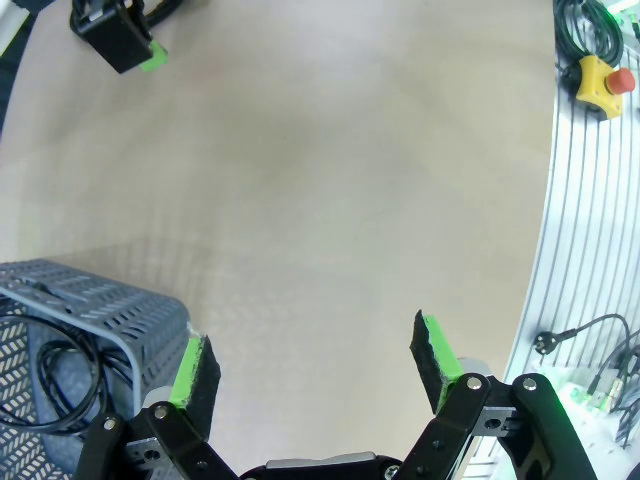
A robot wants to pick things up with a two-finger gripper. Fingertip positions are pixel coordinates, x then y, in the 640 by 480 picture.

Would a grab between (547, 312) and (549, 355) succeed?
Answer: Yes

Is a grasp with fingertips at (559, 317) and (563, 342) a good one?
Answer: Yes

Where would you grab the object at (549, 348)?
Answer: [[539, 318], [542, 358]]

